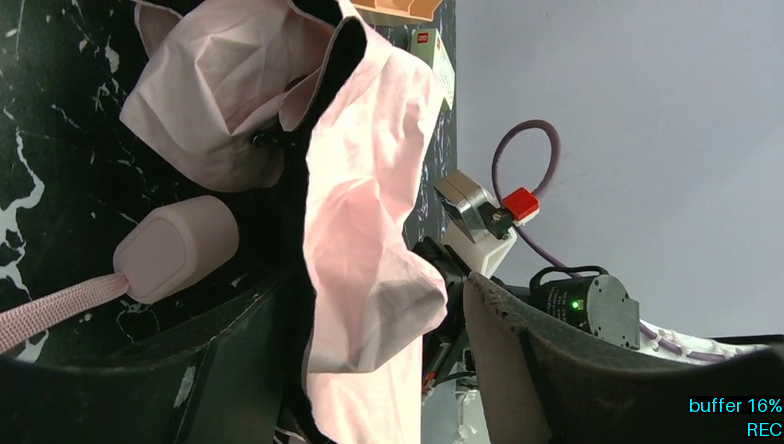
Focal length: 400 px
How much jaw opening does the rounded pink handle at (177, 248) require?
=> 1.2 inches
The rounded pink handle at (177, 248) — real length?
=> 2.0 inches
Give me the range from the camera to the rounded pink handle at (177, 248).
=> 5.5 inches
